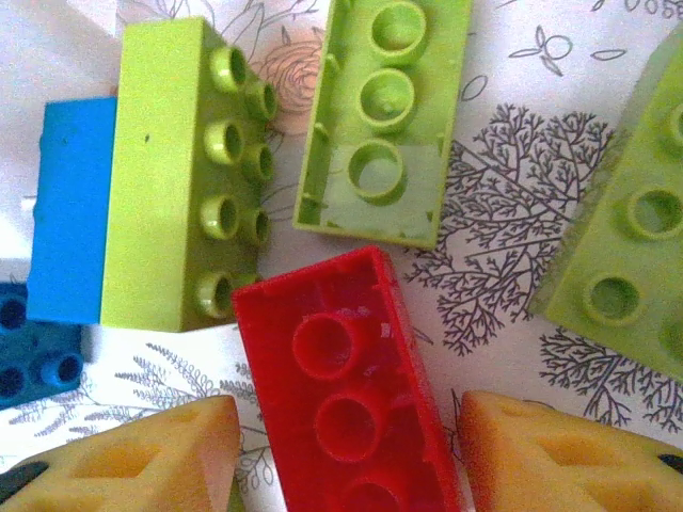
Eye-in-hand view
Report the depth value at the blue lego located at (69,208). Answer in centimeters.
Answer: Approximately 8.8cm.
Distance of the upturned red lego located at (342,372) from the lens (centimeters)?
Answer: Approximately 7.8cm.
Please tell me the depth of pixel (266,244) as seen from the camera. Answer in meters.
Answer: Approximately 0.110m.
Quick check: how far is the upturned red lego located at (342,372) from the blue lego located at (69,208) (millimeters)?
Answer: Approximately 67mm.
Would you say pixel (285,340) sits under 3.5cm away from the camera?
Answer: Nope.
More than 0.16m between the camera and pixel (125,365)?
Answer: Nope.
